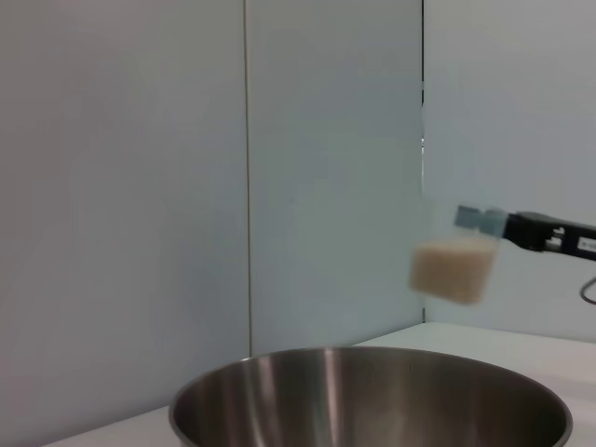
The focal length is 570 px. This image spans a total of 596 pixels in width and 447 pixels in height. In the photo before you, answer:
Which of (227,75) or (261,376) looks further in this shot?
(227,75)

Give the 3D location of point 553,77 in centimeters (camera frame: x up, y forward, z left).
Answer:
(20.6, 79.4, -36.3)

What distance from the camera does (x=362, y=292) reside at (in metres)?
0.82

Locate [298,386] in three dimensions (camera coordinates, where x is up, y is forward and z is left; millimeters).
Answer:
(-117, 414, -5)

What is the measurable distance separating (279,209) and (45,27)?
0.32 m

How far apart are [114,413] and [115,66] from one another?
0.32m

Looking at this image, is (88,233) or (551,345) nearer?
(88,233)

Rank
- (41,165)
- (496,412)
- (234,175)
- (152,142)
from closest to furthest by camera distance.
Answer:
(496,412), (41,165), (152,142), (234,175)

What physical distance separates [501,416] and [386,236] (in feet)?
1.70

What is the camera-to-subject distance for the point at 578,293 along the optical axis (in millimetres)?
779

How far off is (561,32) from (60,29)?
648mm

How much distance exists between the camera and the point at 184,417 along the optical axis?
0.32 m

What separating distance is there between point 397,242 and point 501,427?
543 mm

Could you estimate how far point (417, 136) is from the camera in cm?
93.0

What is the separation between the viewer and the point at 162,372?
57.0 centimetres

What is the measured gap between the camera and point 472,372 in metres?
0.39

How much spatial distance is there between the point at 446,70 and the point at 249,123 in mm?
411

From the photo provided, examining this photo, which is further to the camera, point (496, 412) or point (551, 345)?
point (551, 345)

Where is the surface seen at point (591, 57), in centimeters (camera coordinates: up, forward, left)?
(22.4, 76.0, -39.8)

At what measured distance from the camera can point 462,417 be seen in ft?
1.26

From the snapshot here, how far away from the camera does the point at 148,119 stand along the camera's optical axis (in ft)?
1.82

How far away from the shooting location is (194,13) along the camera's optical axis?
0.59m

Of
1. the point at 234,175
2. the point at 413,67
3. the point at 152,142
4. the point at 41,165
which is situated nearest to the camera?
the point at 41,165
